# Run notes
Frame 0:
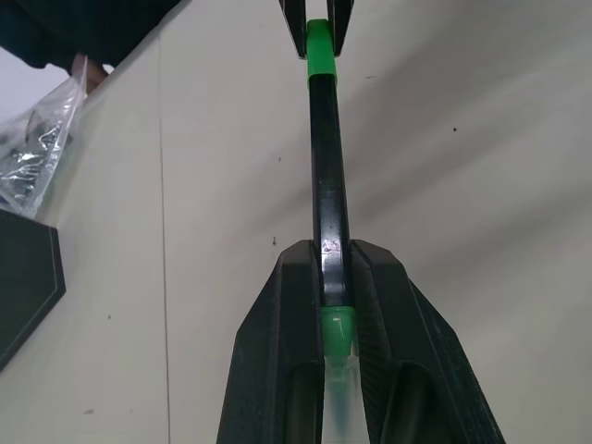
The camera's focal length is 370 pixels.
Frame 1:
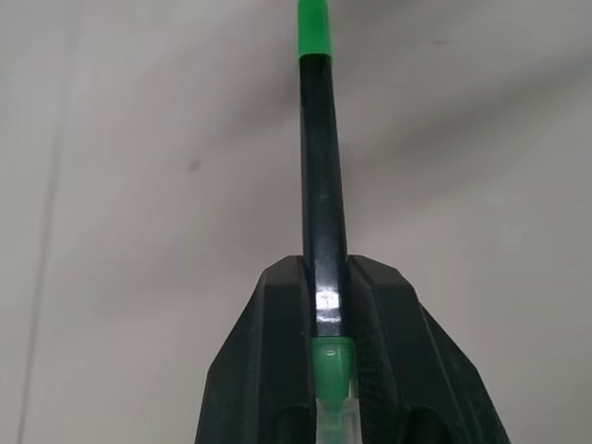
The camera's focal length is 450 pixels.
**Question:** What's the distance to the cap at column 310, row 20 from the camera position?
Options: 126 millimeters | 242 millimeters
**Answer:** 126 millimeters

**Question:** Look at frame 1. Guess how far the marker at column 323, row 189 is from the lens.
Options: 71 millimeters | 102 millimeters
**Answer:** 102 millimeters

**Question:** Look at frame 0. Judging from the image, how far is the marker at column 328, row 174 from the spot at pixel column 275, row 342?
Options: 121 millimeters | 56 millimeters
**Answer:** 56 millimeters

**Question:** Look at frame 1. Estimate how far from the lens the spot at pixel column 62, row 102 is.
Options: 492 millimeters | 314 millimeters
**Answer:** 314 millimeters

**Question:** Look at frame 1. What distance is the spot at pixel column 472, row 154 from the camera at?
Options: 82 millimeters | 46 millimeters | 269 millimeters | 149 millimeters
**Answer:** 149 millimeters

